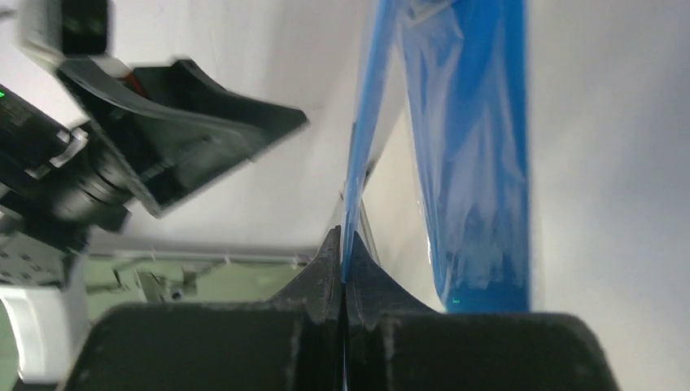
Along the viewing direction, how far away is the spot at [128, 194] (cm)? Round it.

26 centimeters

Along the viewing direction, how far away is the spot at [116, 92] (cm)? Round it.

20 centimeters

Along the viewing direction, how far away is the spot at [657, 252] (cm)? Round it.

21 centimeters

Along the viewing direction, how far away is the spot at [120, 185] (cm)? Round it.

25 centimeters

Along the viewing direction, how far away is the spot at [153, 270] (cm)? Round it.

82 centimeters

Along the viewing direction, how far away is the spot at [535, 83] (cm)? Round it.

31 centimeters

